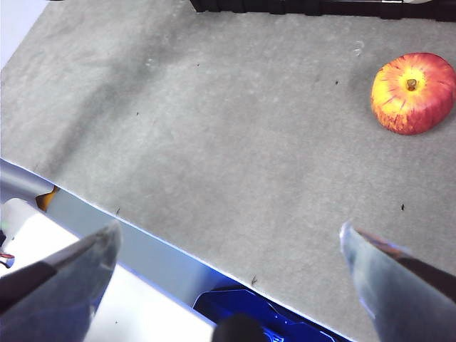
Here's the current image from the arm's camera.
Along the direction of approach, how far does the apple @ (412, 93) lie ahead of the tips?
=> Roughly 17.2 cm.
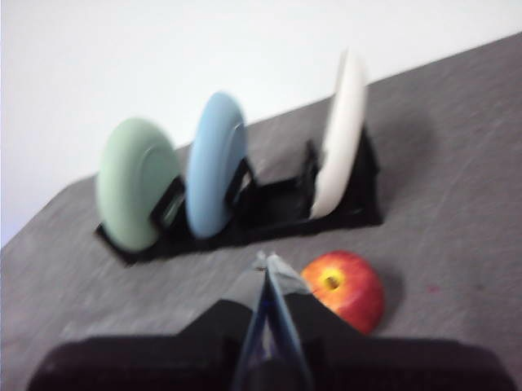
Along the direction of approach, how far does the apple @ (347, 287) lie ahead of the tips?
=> Roughly 13.4 cm.
